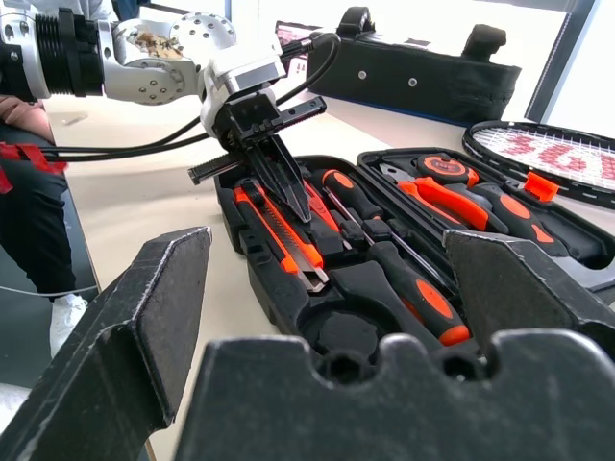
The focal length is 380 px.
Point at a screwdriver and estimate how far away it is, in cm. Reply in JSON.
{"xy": [421, 298], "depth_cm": 23.1}
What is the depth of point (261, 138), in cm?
28.8
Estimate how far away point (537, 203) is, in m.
0.34
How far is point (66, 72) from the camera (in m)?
0.28
